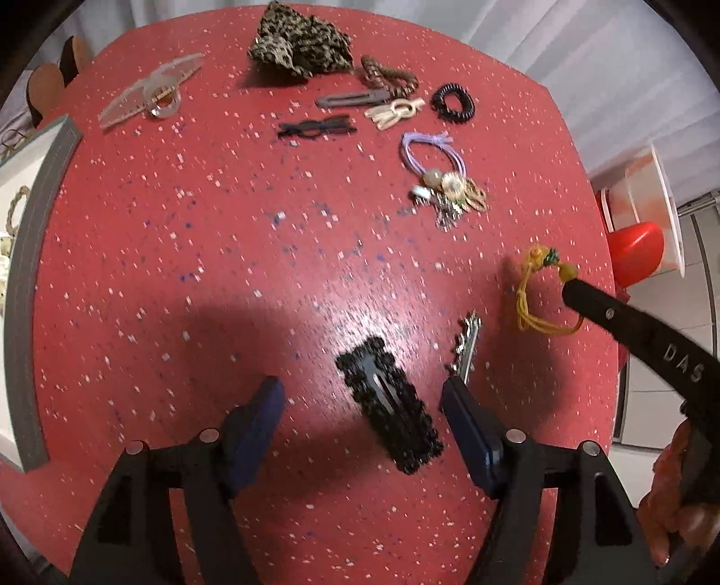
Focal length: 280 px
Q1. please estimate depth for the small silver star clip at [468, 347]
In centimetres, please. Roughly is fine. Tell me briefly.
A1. The depth of the small silver star clip at [468, 347] is 15 centimetres.

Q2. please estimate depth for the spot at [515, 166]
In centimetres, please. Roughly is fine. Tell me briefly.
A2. The depth of the spot at [515, 166] is 21 centimetres.

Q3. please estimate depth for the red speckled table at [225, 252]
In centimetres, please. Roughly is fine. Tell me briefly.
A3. The depth of the red speckled table at [225, 252] is 14 centimetres.

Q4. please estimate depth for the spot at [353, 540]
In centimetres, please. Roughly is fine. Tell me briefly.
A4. The depth of the spot at [353, 540] is 13 centimetres.

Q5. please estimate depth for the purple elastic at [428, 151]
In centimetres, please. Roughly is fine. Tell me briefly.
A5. The depth of the purple elastic at [428, 151] is 18 centimetres.

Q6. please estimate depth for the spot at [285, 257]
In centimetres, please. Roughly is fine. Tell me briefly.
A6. The depth of the spot at [285, 257] is 14 centimetres.

